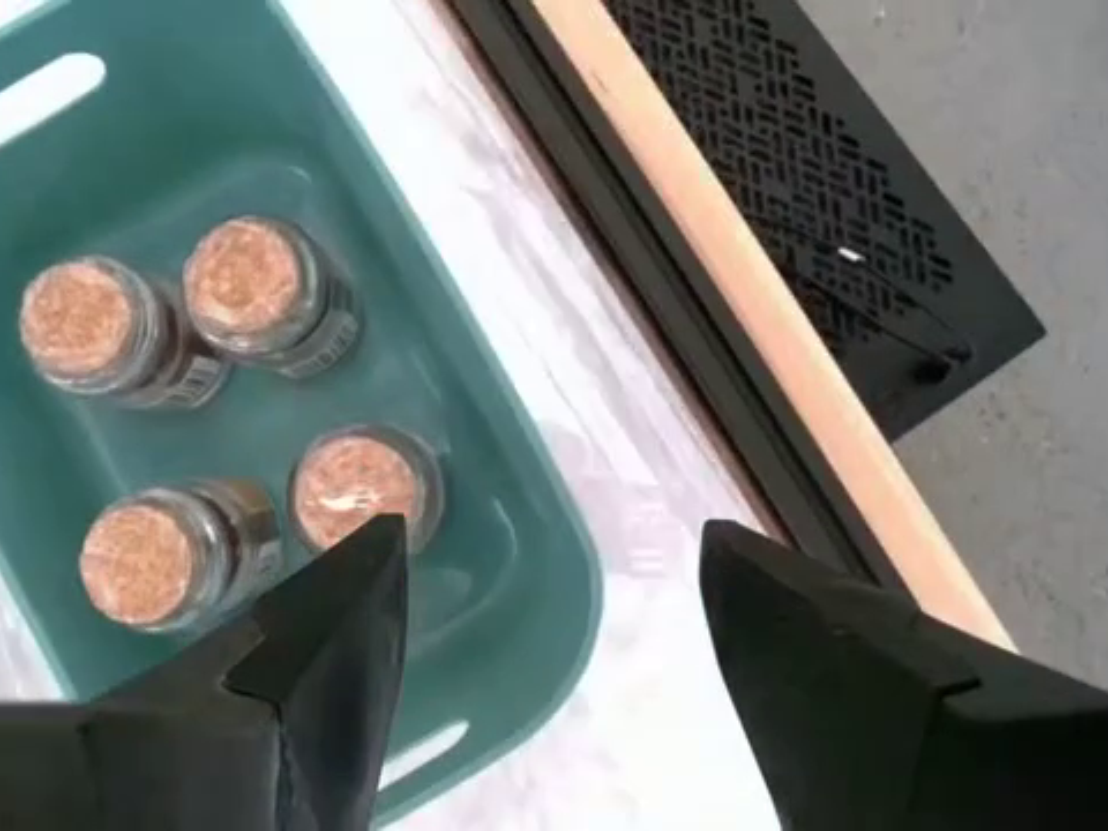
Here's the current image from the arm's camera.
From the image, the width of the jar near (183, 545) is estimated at 5.3 cm.
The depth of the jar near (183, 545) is 19.2 cm.
